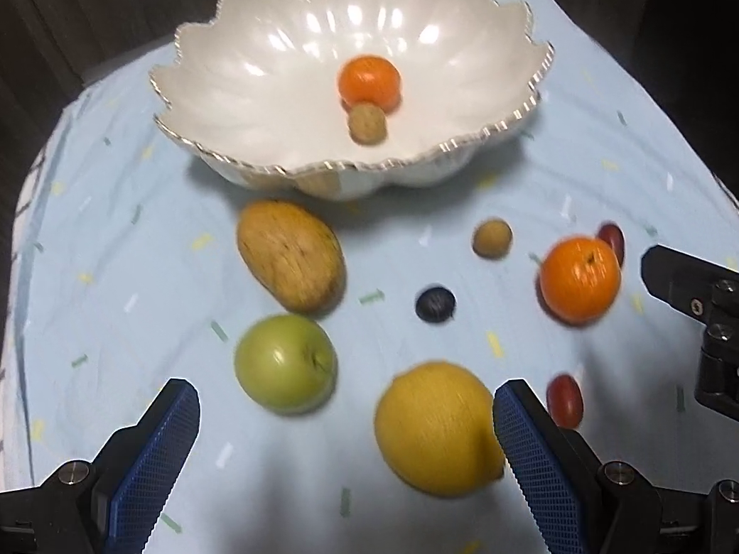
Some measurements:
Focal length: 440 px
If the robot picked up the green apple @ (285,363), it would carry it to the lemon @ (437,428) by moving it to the right in the frame.
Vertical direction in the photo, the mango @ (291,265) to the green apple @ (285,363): down.
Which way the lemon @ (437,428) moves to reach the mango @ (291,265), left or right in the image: left.
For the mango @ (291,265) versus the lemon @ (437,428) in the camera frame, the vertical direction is up.
